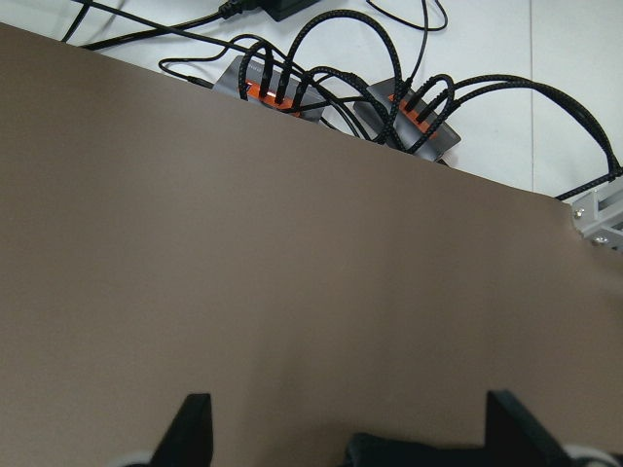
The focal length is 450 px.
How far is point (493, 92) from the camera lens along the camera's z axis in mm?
526

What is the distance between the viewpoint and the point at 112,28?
0.421 metres

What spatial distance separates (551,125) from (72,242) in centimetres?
51.0

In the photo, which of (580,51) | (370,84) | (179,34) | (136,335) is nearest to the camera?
(136,335)

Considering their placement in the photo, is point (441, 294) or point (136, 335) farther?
point (441, 294)

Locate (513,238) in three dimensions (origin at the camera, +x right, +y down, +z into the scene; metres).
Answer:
(0.151, 0.002, 0.340)

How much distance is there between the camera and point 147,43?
426mm

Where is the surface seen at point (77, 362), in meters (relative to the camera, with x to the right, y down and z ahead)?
(-0.125, 0.068, 0.241)

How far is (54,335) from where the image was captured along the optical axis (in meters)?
0.245

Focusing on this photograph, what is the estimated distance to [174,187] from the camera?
0.301m

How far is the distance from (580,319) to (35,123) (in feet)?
1.319

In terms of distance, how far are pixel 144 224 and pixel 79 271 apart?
0.047 meters

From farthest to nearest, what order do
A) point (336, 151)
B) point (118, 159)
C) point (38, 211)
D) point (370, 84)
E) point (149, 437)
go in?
point (370, 84) → point (336, 151) → point (118, 159) → point (38, 211) → point (149, 437)

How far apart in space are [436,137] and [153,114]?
26.4 cm

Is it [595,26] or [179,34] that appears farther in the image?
[595,26]

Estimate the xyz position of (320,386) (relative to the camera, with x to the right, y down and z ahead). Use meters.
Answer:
(0.005, 0.088, 0.264)

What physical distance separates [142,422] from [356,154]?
22.4 centimetres

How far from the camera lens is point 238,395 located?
25.2 centimetres

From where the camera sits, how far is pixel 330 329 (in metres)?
0.280

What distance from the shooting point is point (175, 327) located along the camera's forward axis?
0.857 ft

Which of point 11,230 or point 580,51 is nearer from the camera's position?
point 11,230

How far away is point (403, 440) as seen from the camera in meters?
0.259

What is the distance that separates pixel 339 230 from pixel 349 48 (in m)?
0.274
